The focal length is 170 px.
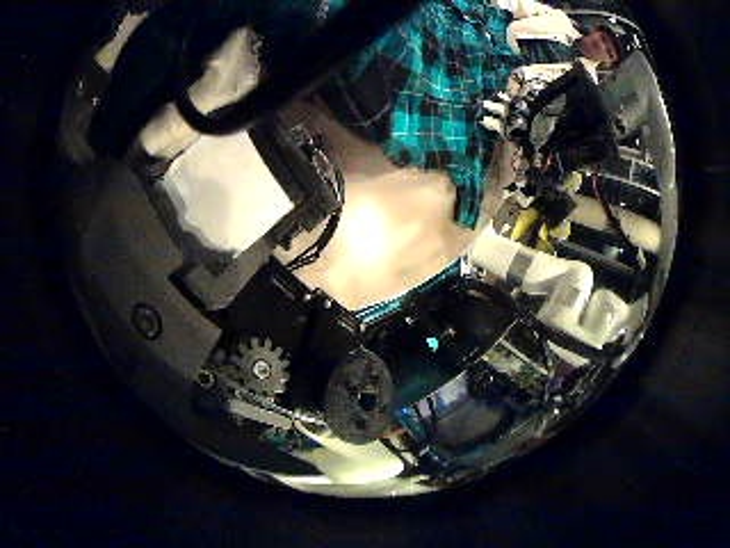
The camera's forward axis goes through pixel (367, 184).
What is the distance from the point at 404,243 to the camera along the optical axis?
8.71 inches

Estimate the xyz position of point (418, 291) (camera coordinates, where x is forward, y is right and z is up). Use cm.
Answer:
(35.1, 11.8, -24.6)

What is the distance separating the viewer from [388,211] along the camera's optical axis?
0.202m

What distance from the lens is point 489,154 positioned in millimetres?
258

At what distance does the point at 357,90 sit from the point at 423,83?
0.082 m

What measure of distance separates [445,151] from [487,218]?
0.654 feet

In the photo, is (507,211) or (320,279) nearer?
(320,279)

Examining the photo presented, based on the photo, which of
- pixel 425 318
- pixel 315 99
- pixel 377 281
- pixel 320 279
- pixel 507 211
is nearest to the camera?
pixel 315 99

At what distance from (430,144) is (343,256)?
0.165 m

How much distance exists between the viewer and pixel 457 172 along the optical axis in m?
0.226

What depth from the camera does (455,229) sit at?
0.260 m

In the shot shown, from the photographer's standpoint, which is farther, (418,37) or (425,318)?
(425,318)

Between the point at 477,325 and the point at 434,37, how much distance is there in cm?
54.4

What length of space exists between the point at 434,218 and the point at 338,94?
0.653 feet

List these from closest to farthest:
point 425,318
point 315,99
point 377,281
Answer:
point 315,99, point 377,281, point 425,318

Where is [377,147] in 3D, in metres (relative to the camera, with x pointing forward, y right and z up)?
(0.181, 0.010, 0.040)

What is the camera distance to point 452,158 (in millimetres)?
211

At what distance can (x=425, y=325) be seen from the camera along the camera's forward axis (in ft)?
0.947

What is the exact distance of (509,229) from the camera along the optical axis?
1.947m

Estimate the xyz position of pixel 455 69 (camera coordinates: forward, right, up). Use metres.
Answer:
(0.200, 0.124, 0.164)

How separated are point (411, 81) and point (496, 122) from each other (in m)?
0.155

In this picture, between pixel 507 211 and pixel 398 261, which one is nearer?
pixel 398 261

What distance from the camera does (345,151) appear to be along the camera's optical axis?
16.9cm
